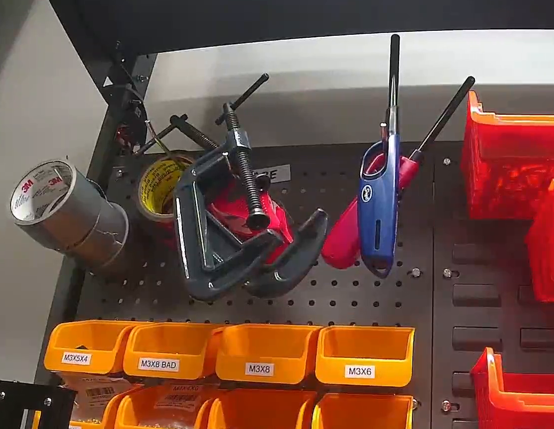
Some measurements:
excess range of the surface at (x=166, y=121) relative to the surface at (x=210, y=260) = 45.7 cm
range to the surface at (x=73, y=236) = 55.3 cm
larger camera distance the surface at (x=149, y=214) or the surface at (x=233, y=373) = the surface at (x=149, y=214)
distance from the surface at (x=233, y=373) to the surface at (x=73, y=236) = 24.1 cm
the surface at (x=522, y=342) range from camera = 46.6 cm
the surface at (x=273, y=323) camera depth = 52.9 cm
